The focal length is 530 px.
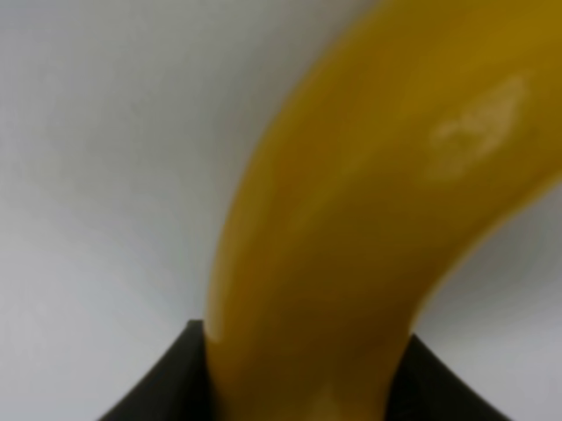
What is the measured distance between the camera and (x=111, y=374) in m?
0.144

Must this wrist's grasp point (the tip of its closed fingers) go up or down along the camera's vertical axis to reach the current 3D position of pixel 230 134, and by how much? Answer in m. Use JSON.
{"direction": "up", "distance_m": 0.046}

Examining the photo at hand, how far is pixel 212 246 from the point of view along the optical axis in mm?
118

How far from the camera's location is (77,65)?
99 mm

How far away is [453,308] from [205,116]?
0.075 m

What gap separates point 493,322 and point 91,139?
4.00 inches

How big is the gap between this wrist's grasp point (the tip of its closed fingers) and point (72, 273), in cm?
5.6

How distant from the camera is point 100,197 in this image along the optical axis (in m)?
0.114

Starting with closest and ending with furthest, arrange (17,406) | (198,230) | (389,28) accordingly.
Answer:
(389,28) → (198,230) → (17,406)

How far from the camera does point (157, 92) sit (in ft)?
0.329

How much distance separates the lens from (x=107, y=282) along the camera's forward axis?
12.7cm

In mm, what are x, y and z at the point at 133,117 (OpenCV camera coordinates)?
(-28, -19, 103)

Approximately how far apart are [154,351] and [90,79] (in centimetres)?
7.2

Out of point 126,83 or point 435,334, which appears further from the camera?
point 435,334

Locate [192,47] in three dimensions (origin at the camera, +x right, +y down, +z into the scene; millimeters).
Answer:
(-16, -30, 95)

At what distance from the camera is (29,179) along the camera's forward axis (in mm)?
112

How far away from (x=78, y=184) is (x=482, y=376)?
110 millimetres

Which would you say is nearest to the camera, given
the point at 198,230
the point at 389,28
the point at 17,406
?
the point at 389,28

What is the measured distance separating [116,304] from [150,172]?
39 mm

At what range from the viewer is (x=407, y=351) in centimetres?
9.9

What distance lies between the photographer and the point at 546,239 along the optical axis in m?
0.116

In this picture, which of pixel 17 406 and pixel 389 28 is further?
pixel 17 406

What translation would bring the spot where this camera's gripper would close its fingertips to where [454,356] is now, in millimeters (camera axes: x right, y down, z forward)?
(40, 6, 18)

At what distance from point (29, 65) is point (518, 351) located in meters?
0.127

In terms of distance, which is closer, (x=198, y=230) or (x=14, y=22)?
(x=14, y=22)

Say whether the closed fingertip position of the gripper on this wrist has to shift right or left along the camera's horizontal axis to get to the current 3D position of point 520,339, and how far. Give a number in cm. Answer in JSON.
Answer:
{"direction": "right", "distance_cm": 5.5}

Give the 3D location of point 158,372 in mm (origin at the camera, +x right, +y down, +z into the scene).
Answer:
(-21, 28, 93)
